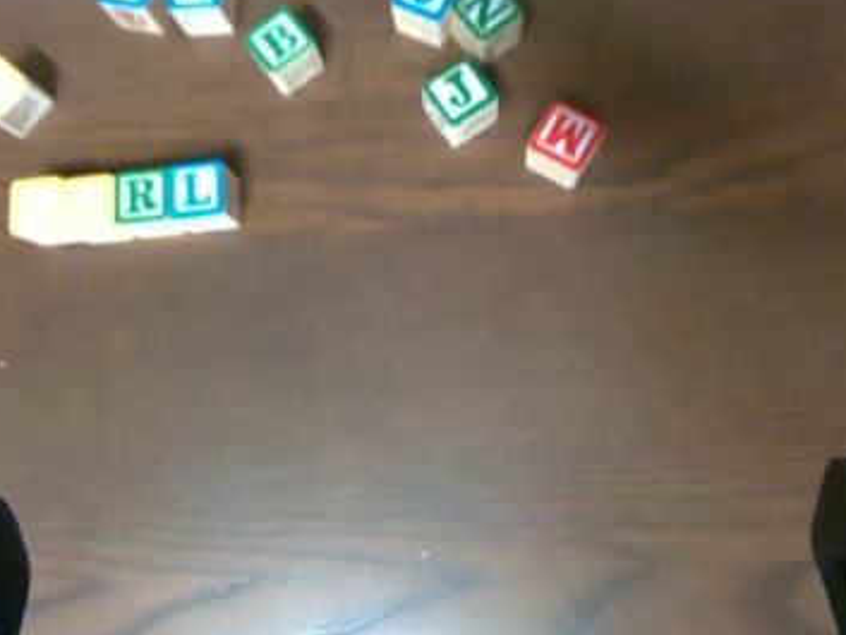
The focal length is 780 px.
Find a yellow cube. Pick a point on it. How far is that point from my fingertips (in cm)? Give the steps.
Where the fingertips would meet: pixel (393, 545), depth ≈ 9.5 cm
Yellow cube: pixel (37, 192), depth ≈ 42.3 cm
Forward = object depth - fingertip depth = 42.3 - 9.5 = 32.8 cm
Right of the fingertips ≈ -19.5 cm
Down from the fingertips ≈ -7.1 cm
Total distance = sqrt(forward^2 + right^2 + down^2) = sqrt(32.8^2 + (-19.5)^2 + (-7.1)^2) = 38.8 cm
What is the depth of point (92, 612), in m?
0.406
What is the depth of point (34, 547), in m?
0.416
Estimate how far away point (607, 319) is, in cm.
40.6
